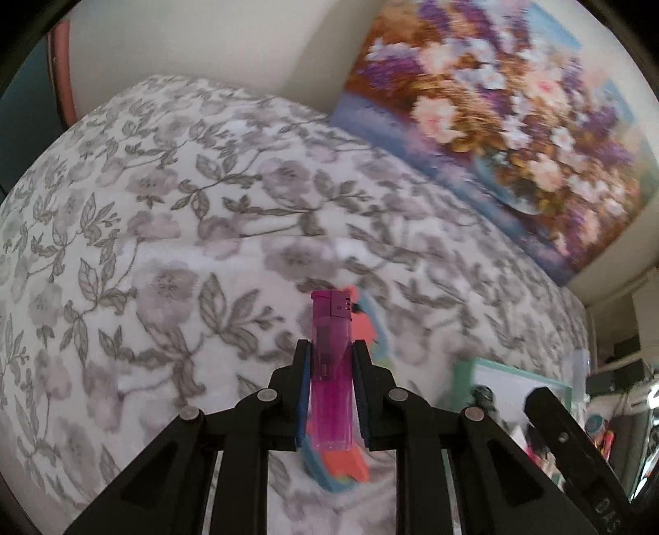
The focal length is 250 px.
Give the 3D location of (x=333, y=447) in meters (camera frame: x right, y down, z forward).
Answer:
(0.002, 0.080, 0.105)

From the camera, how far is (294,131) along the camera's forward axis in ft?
1.078

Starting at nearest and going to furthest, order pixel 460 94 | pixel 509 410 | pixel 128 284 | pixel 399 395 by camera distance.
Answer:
pixel 399 395, pixel 128 284, pixel 509 410, pixel 460 94

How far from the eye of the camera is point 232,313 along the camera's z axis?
0.204 meters

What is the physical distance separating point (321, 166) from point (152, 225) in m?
0.219

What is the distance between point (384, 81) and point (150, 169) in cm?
34.8

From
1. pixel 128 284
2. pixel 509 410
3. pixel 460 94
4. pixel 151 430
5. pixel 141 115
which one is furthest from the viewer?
pixel 141 115

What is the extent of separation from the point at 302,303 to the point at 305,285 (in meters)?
0.018

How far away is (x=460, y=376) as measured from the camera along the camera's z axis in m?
0.224

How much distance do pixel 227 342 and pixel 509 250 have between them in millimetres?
449

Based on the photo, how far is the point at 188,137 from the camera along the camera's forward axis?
275mm

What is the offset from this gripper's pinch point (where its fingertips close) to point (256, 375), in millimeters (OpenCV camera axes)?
(-58, 39, 58)

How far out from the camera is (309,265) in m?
0.242

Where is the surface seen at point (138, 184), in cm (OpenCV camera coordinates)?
(-23.0, -11.9, 22.4)

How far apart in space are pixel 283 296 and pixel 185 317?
89mm

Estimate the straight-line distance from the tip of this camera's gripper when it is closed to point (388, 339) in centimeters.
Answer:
11.8

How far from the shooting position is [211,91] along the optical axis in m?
0.338

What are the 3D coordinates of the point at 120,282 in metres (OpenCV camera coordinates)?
(-0.196, -0.001, 0.180)

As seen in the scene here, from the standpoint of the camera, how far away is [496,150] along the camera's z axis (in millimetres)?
289

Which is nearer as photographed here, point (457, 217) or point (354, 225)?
point (354, 225)

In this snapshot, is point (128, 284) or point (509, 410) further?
point (509, 410)

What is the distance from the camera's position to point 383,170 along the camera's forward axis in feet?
1.116

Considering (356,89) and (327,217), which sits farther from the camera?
(356,89)

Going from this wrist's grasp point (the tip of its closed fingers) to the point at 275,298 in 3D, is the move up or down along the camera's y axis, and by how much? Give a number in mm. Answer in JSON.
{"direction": "up", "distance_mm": 21}

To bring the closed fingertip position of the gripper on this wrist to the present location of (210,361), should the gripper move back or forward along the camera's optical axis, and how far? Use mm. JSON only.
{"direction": "forward", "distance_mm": 51}

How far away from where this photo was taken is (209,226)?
0.230 metres
